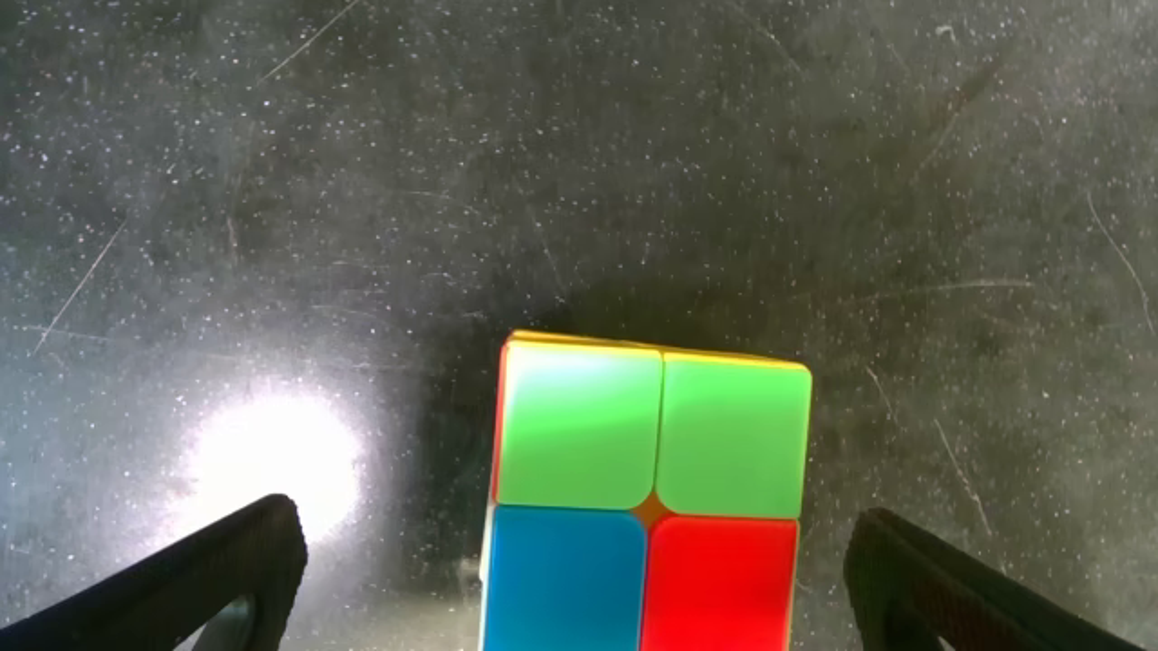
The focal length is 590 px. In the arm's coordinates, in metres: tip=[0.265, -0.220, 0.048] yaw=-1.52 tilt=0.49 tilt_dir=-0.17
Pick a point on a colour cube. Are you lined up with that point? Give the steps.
Colour cube: at (654, 480)
Where the gripper would land: (577, 512)
Error right in the image ≈ 0.011 m
Error up in the image ≈ 0.007 m
Image right, in the arm's axes = (cos(yaw), sin(yaw)) = (cos(-1.52), sin(-1.52)) = (0.051, -0.999)
Image up, in the arm's axes = (-sin(yaw), cos(yaw)) = (0.999, 0.051)
Move = error right * image right + error up * image up = 0.011 * (0.051, -0.999) + 0.007 * (0.999, 0.051) = (0.008, -0.011) m
New position = tip + move = (0.265, -0.220) + (0.008, -0.011) = (0.273, -0.231) m
Length of the move = sqrt(0.008^2 + (-0.011)^2) = 0.014 m
Lined up (within 0.02 m)? 0.014 < 0.02, so yes
